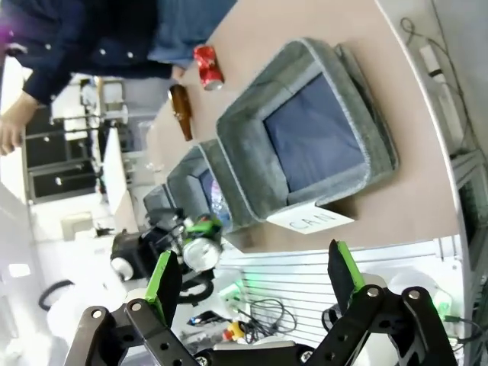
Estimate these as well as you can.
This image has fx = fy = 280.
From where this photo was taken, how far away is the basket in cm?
32.0 centimeters

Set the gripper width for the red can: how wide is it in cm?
5.2 centimeters

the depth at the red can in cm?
67.2 centimeters

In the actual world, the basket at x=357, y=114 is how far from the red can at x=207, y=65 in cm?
48.3 centimeters

